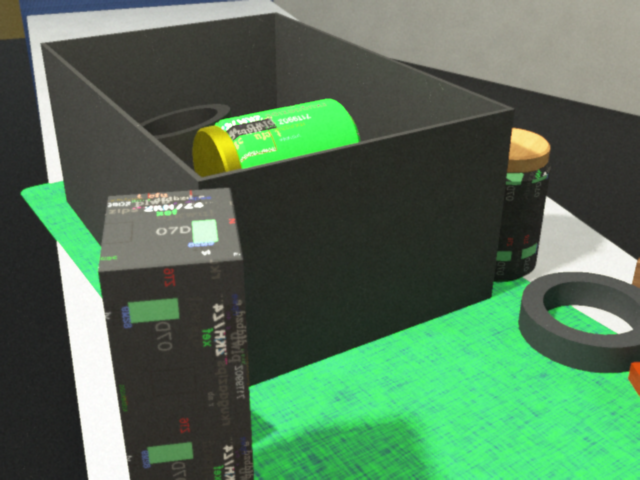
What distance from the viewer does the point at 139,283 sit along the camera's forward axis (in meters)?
0.34

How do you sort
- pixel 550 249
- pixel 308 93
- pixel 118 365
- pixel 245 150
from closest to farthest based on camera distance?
pixel 118 365
pixel 245 150
pixel 550 249
pixel 308 93

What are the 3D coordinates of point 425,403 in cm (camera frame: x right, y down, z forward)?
(7.5, 11.6, 56.3)

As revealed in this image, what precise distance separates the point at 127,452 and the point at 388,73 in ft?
1.50

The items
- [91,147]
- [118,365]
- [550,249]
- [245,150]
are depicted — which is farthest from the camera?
[550,249]

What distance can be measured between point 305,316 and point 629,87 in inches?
131.65

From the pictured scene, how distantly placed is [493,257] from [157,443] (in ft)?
1.22

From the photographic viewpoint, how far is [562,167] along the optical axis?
9.953ft

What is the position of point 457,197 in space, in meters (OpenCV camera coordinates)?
(0.106, -0.033, 0.611)

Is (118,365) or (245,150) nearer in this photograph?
(118,365)

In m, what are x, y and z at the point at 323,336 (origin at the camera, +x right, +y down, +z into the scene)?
(0.003, 0.072, 0.597)

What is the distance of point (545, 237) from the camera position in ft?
2.57

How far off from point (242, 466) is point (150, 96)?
1.785 feet

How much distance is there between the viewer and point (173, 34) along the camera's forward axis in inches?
32.81

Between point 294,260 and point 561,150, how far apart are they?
2.84 metres

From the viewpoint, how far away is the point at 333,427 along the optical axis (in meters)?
0.54

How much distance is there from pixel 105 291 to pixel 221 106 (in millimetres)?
439

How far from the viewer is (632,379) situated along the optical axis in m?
0.58

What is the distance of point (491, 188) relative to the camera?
62.7cm

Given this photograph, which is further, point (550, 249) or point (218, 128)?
point (550, 249)

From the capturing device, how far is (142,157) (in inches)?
22.54

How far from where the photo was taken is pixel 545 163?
666 millimetres
